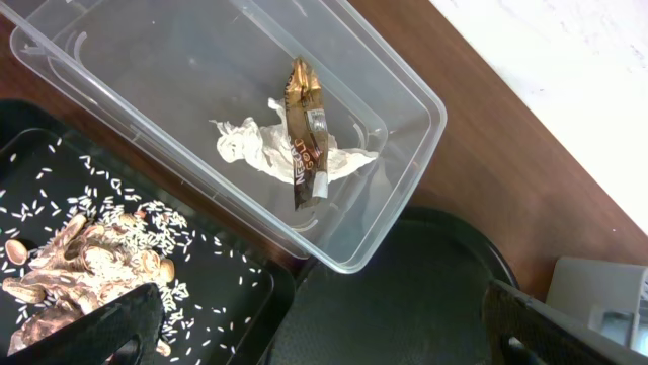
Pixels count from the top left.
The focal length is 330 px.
What's the camera's distance to pixel (326, 299)?
(a) 0.344 m
(b) 0.543 m
(c) 0.217 m
Answer: a
What's the camera's distance to pixel (279, 267)?
(a) 0.094 m
(b) 0.175 m
(c) 0.327 m
(d) 0.608 m
Answer: c
What's the camera's distance to pixel (230, 48)?
(a) 0.133 m
(b) 0.212 m
(c) 0.336 m
(d) 0.534 m
Answer: c
What's the camera's distance to pixel (80, 144)?
(a) 0.273 m
(b) 0.142 m
Answer: a
What's the camera's distance to pixel (32, 336)?
(a) 0.083 m
(b) 0.233 m
(c) 0.139 m
(d) 0.393 m
Answer: b
What's the camera's distance to pixel (184, 202)?
(a) 0.442 m
(b) 0.302 m
Answer: b
How far is it from pixel (279, 267) over to pixel (326, 299)?
(a) 0.265 m
(b) 0.129 m
(c) 0.030 m
(d) 0.062 m
Answer: d
